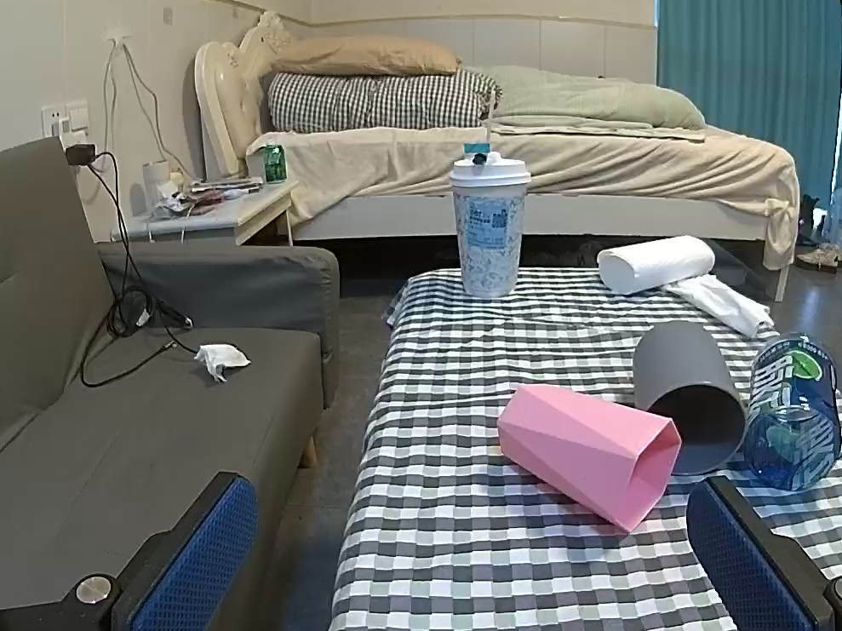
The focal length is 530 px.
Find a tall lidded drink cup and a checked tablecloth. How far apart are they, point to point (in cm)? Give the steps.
Tall lidded drink cup: pixel (488, 226), depth ≈ 53.0 cm
Checked tablecloth: pixel (490, 598), depth ≈ 23.1 cm
Offset across the image ≈ 23.5 cm
Depth offset = 53.0 - 23.1 = 29.9 cm
Total distance = √(offset across the image² + depth offset²) = √(23.5² + 29.9²) = 38.0 cm
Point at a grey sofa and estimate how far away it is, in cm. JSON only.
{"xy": [22, 392], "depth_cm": 63.0}
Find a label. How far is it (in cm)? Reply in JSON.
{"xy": [792, 411], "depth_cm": 26.7}
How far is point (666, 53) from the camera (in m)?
2.78
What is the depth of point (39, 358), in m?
0.68
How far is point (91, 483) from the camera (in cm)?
54.1
